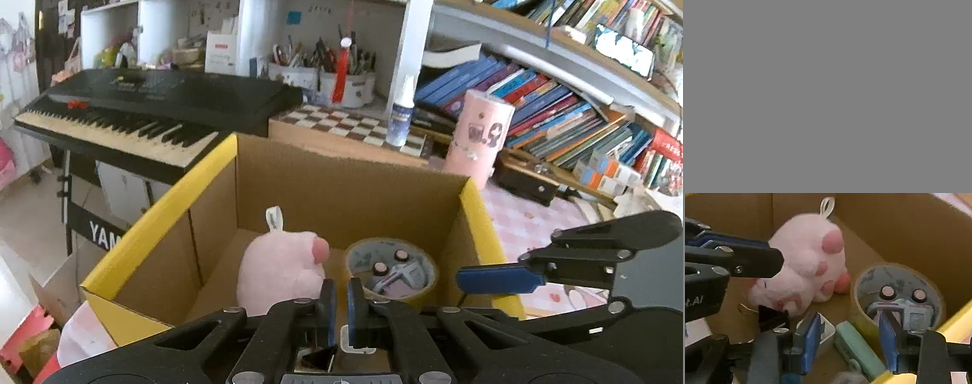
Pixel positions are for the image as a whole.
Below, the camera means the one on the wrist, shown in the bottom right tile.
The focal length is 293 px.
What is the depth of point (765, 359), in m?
0.07
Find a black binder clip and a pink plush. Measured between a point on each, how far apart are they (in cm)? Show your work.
Black binder clip: pixel (772, 315), depth ≈ 22.9 cm
Pink plush: pixel (807, 255), depth ≈ 24.8 cm
Difference in the image plane ≈ 5.6 cm
Depth difference = 24.8 - 22.9 = 1.9 cm
Total distance = sqrt(difference in the image plane^2 + depth difference^2) = sqrt(5.6^2 + 1.9^2) = 5.9 cm
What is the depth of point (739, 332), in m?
0.26
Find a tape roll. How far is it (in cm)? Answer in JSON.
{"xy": [863, 282], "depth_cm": 26.7}
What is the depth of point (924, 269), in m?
0.29
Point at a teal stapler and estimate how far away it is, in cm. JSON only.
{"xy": [858, 350], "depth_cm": 23.9}
